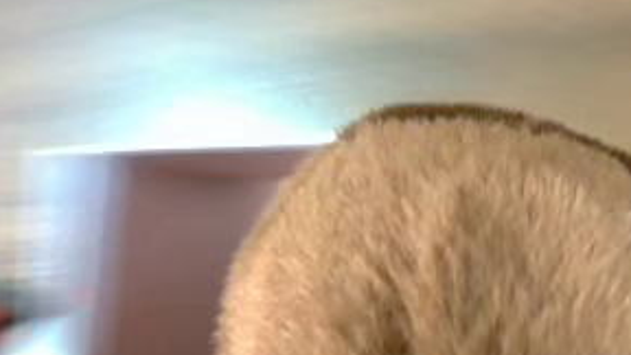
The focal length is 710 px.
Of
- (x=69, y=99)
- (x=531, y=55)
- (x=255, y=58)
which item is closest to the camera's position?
(x=531, y=55)

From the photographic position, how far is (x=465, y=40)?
31.4cm

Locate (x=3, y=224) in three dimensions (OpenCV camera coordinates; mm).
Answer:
(-170, 27, 431)

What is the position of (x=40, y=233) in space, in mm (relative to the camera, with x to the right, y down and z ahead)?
(-146, 31, 417)

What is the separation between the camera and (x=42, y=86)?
427mm

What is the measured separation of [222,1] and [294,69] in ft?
0.185

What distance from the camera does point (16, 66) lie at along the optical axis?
1.435 feet

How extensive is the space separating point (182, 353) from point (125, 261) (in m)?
0.050

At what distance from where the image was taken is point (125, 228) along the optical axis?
12.05 inches

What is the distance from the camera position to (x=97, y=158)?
297 millimetres

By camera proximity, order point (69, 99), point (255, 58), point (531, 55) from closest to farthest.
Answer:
point (531, 55)
point (255, 58)
point (69, 99)

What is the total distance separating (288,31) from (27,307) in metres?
0.210

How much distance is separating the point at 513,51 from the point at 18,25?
0.285m

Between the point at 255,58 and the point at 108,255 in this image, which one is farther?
the point at 255,58

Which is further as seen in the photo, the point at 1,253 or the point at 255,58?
the point at 1,253

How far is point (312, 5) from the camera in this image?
35.3 centimetres

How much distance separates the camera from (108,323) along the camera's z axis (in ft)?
0.996

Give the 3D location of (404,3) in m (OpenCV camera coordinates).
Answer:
(0.042, -0.080, 0.330)

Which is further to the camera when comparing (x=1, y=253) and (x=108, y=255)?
(x=1, y=253)

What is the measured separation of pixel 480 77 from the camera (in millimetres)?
309

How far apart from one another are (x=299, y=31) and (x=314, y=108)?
39mm

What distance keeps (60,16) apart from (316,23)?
158 mm

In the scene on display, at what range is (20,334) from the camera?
41.7 centimetres
